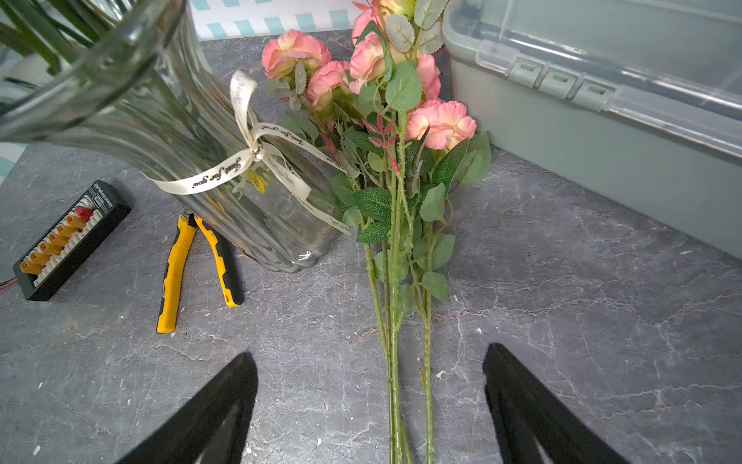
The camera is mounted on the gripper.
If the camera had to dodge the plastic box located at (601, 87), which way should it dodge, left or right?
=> Left.
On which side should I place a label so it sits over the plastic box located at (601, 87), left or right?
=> Right.
